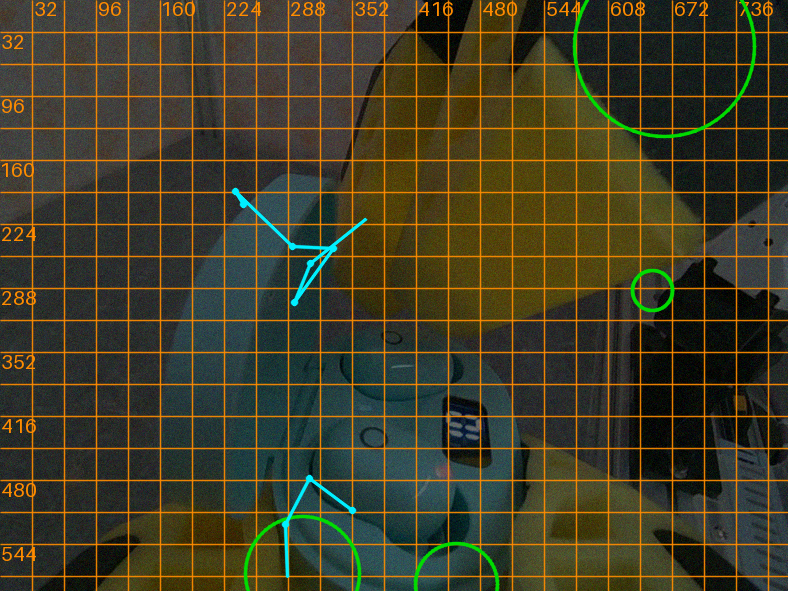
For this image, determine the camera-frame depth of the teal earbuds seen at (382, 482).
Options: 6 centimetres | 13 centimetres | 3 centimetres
6 centimetres
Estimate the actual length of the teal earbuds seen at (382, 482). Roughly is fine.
2 centimetres
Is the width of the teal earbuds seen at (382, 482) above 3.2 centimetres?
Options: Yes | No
No
